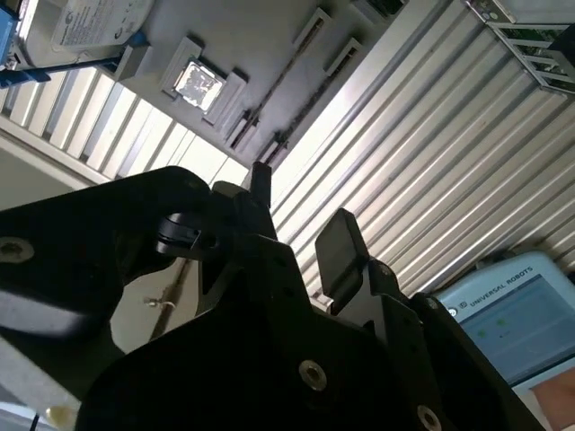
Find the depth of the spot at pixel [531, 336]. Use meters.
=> 0.446 m
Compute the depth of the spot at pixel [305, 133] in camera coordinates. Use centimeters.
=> 35.4 cm
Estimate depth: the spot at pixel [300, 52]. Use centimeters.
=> 30.9 cm
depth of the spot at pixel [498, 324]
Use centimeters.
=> 43.8 cm
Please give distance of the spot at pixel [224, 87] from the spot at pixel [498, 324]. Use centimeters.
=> 42.3 cm
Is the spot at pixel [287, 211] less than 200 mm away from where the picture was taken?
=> nope
